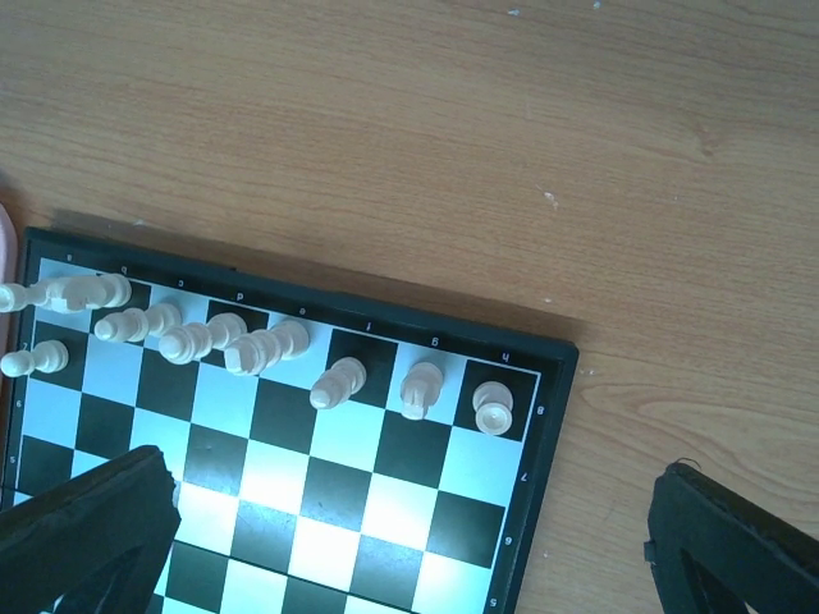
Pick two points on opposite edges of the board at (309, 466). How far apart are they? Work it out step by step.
True size ≈ 27.8 cm
Edge pixels: (9, 400), (536, 517)
Size in the image = √((536 - 9)² + (517 - 400)²) = 540 px
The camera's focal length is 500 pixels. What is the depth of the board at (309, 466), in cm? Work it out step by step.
Distance = focal length × true size / size in the image = 500 × 27.8 / 540 = 25.7 cm
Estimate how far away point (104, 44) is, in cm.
25.6
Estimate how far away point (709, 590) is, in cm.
7.9
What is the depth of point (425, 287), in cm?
24.0
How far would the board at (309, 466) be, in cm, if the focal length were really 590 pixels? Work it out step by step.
Distance = focal length × true size / size in the image = 590 × 27.8 / 540 = 30.4 cm
